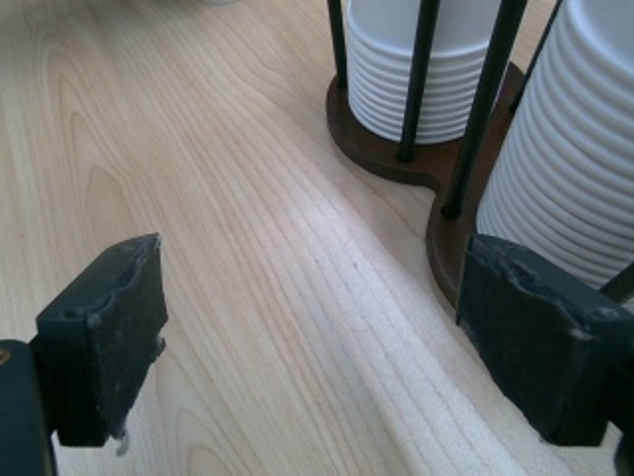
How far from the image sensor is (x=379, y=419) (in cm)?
16.3

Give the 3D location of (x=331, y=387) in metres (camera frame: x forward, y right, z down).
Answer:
(0.171, 0.005, 0.059)

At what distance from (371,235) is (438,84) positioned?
0.234ft

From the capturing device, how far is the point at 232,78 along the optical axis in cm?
27.9

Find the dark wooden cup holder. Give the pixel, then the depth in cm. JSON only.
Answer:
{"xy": [375, 153], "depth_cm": 22.0}

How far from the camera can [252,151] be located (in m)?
0.242

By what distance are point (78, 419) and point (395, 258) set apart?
0.154 m

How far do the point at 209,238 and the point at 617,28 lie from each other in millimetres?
170

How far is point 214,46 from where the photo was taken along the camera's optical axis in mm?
300

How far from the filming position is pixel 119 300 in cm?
6.9

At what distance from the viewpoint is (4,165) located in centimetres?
25.5

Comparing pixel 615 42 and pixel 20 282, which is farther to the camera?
pixel 20 282

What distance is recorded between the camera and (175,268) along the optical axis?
205 mm

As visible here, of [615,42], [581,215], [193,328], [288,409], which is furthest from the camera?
[193,328]

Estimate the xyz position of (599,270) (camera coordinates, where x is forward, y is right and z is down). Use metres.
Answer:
(0.143, 0.088, 0.010)

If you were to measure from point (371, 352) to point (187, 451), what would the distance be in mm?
82

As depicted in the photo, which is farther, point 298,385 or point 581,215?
point 298,385

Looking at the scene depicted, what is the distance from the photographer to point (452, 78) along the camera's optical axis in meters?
0.185
